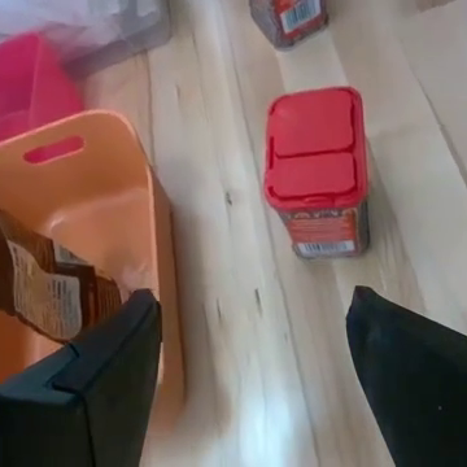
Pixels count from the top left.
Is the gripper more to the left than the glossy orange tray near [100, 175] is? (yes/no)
no
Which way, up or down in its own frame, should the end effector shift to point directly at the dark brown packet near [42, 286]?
down
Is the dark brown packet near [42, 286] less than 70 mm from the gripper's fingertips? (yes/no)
no
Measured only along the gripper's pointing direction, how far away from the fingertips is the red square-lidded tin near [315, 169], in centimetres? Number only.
10.8
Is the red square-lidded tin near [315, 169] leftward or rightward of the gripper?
right
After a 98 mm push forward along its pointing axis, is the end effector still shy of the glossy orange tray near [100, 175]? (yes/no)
yes
